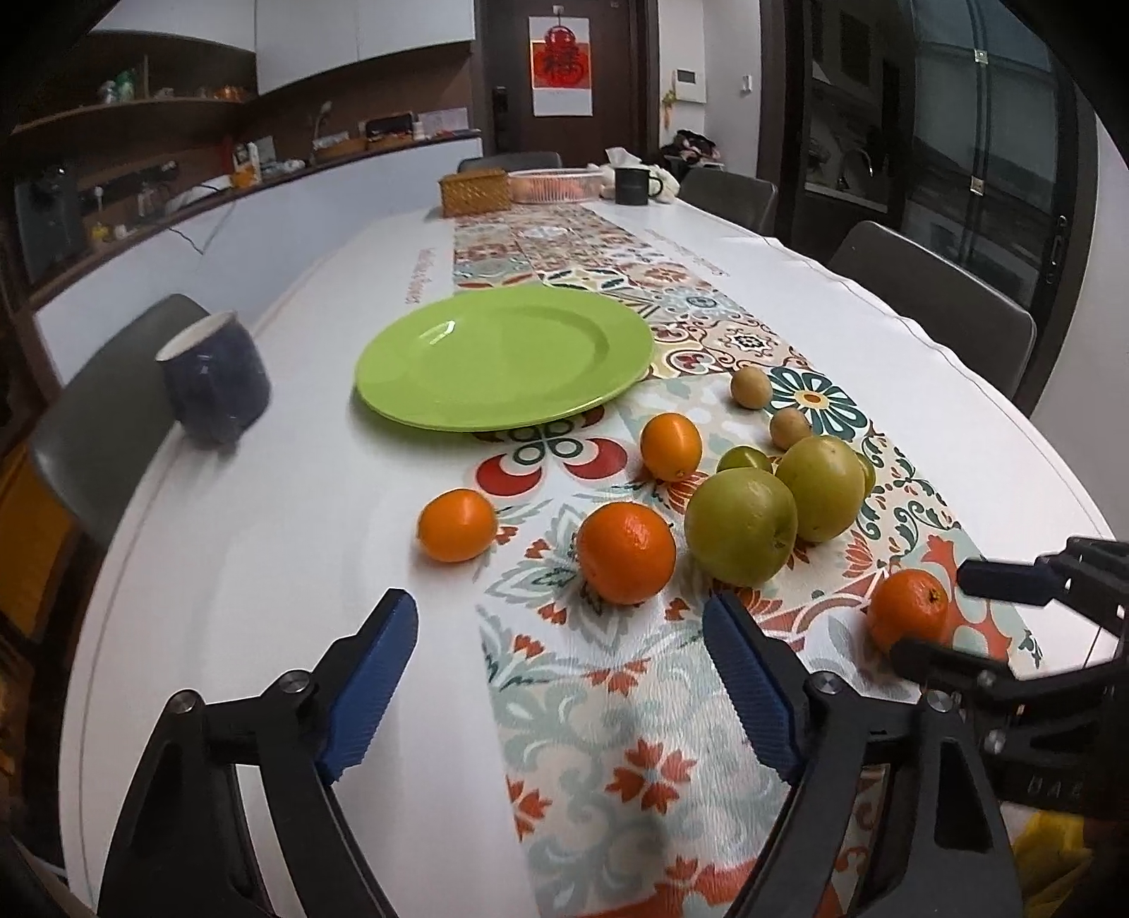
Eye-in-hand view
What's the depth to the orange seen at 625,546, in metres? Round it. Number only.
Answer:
0.15
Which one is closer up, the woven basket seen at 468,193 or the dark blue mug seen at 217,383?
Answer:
dark blue mug
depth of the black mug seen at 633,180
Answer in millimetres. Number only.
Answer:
832
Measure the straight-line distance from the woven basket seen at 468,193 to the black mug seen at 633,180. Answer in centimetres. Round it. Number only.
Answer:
38
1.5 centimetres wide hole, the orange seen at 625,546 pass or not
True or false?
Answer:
false
